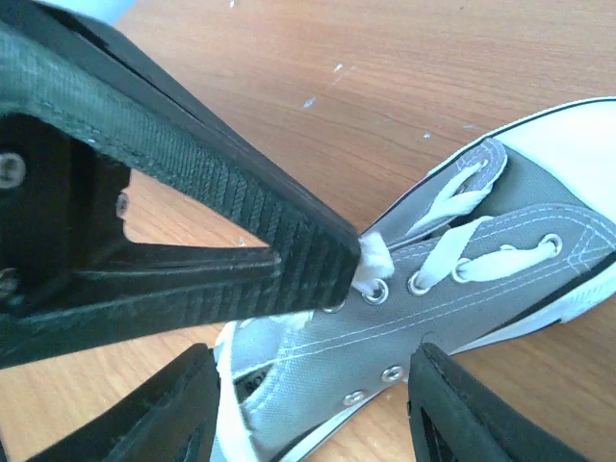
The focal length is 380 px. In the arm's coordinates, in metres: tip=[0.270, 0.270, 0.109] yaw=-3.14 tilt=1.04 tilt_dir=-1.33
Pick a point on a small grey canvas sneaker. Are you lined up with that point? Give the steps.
Small grey canvas sneaker: at (501, 241)
Going straight down, the gripper lands at: (364, 392)
Error right in the picture ≈ 0.055 m
Error up in the picture ≈ 0.047 m
Picture right, in the arm's axes = (cos(yaw), sin(yaw)) = (cos(-3.14), sin(-3.14)) = (-1.000, -0.002)
Picture up, in the arm's axes = (-sin(yaw), cos(yaw)) = (0.002, -1.000)
Move = error right × picture right + error up × picture up = 0.055 × (-1.000, -0.002) + 0.047 × (0.002, -1.000) = (-0.055, -0.047) m
Target = tip + move = (0.270, 0.270) + (-0.055, -0.047) = (0.215, 0.223) m
Distance to move = √((-0.055)² + (-0.047)²) = 0.072 m
Lined up (within 0.02 m)? 0.072 ≥ 0.02, so no
